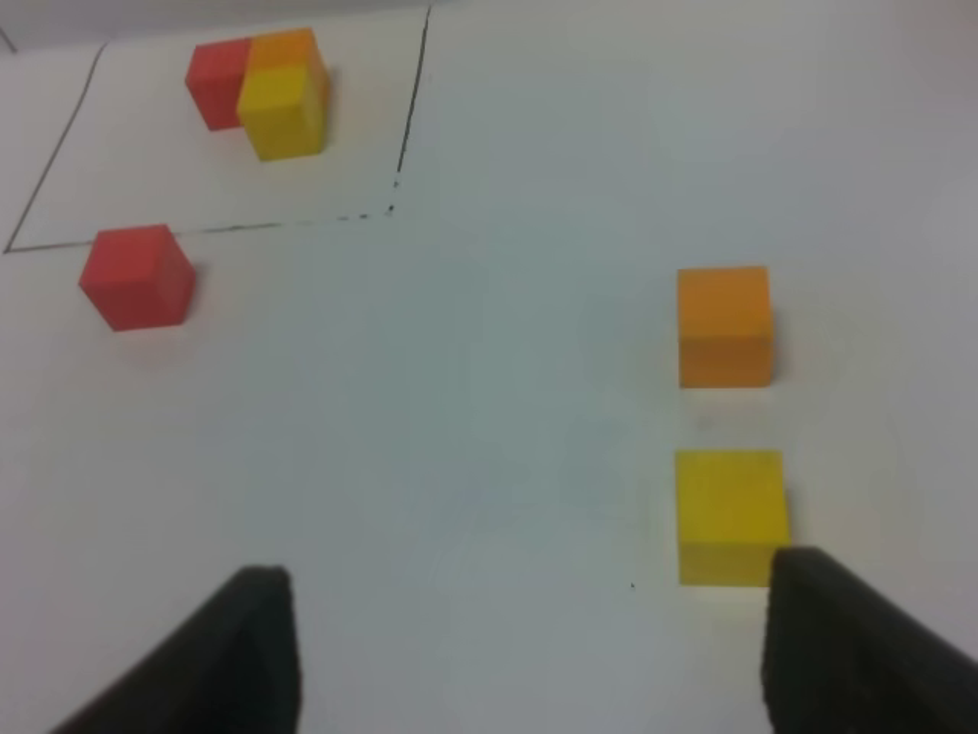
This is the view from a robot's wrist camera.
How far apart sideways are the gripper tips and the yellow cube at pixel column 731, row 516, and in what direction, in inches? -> 3.7 in right or so.
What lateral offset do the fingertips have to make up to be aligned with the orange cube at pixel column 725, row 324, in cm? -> 10.8 cm right, roughly.
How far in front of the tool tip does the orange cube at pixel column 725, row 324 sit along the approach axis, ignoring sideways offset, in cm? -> Estimated 28.1 cm.
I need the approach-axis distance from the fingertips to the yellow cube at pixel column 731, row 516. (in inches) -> About 7.9 in, forward only.
